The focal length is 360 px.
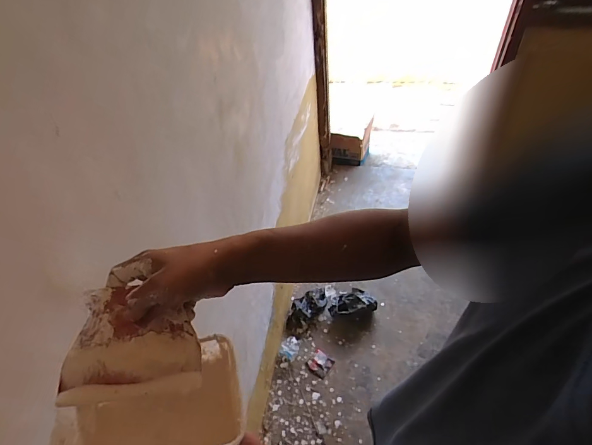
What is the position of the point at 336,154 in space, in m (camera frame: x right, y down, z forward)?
(0.242, -0.410, 2.160)

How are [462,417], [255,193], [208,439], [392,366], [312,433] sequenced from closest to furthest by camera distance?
[462,417], [208,439], [255,193], [312,433], [392,366]

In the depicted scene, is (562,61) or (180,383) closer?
(180,383)

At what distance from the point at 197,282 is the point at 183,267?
2.2cm

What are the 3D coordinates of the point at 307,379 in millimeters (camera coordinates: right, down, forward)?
(46, 619, 1410)

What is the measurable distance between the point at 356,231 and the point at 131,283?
0.251 m

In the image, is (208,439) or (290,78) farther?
(290,78)

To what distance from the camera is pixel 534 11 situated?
1373mm

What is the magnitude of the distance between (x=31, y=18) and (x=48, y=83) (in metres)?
0.059

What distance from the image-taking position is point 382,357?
4.743ft

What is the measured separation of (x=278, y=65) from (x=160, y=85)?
0.744 metres

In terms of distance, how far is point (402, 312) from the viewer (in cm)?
155.0

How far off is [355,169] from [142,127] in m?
1.809

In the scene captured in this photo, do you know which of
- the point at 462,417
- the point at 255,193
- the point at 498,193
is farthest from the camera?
the point at 498,193

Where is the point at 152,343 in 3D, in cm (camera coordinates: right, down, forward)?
(-14.0, 11.8, 34.9)

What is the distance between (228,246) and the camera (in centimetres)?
36.5

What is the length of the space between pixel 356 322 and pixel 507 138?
107.2 centimetres

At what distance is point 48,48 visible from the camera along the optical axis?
14.33 inches

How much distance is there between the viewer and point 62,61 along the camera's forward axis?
15.00 inches

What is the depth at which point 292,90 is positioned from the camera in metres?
1.363

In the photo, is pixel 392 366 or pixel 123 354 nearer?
pixel 123 354

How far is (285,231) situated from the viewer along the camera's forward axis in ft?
1.295

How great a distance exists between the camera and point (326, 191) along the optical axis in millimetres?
2108
